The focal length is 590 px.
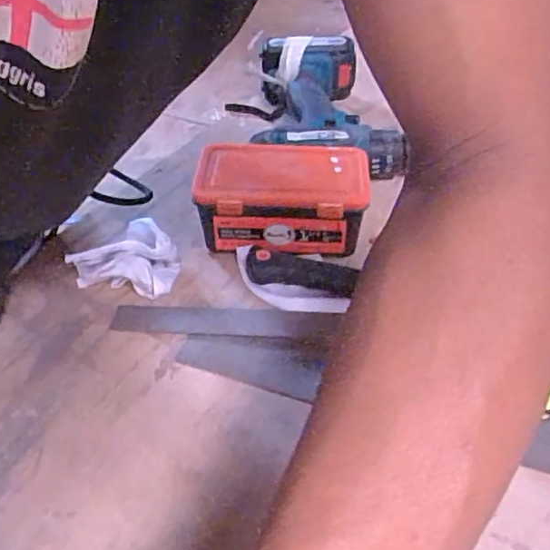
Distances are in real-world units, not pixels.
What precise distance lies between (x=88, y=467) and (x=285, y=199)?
0.228 metres

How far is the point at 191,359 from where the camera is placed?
437 millimetres

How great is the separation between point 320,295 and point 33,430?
222 mm

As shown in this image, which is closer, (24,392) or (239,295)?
(24,392)

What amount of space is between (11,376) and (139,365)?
88 millimetres

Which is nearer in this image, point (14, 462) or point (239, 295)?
point (14, 462)

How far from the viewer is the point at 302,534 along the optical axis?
18.4 centimetres

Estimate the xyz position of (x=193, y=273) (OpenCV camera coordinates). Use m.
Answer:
(-0.068, -0.003, 0.498)

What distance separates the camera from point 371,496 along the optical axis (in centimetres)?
18.9

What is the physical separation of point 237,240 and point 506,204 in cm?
30.7

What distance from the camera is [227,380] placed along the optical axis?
1.389 ft

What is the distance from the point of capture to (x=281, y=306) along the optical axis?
46.9 cm

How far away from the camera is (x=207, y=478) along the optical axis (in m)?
0.380

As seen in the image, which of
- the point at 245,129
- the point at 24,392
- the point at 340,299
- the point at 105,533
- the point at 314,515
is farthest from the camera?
the point at 245,129

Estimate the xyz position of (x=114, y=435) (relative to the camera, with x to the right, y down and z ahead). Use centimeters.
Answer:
(-10.4, 10.1, 40.0)

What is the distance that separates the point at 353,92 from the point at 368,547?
2.002ft

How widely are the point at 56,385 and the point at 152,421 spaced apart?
7.5 cm

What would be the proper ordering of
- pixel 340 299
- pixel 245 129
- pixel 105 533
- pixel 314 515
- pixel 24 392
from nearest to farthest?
1. pixel 314 515
2. pixel 105 533
3. pixel 24 392
4. pixel 340 299
5. pixel 245 129

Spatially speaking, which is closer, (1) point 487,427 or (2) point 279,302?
(1) point 487,427

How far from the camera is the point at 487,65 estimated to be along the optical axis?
19.7 cm

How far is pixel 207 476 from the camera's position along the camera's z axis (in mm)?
381

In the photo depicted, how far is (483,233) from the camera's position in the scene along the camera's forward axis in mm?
212

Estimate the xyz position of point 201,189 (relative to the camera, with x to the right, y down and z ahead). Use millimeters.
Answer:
(-60, -71, 475)
